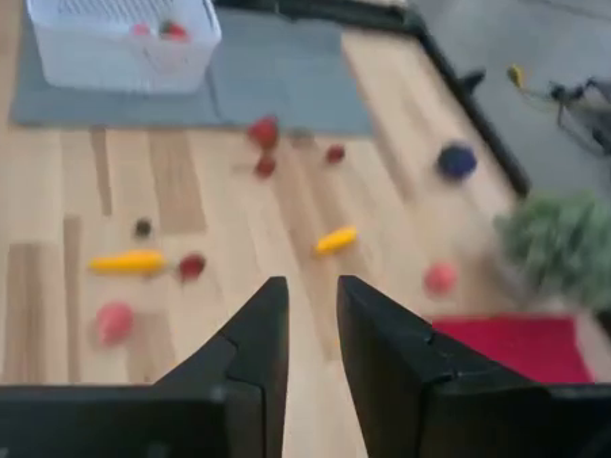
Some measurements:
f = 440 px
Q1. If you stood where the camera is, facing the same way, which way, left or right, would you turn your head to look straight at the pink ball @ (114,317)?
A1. left

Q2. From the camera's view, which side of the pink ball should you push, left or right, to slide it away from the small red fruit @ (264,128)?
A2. right

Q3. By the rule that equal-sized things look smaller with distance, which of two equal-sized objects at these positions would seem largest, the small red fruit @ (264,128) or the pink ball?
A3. the pink ball

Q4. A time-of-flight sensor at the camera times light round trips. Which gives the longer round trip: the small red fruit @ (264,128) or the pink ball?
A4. the small red fruit

